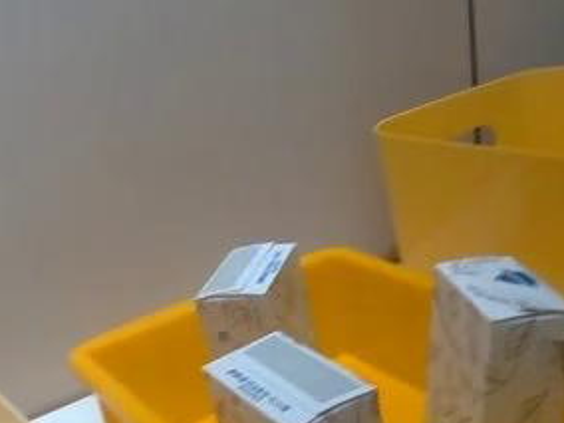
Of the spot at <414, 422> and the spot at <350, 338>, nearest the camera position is the spot at <414, 422>.
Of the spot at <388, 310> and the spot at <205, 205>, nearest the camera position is the spot at <388, 310>.
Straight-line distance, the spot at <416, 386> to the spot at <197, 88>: 226 millimetres.
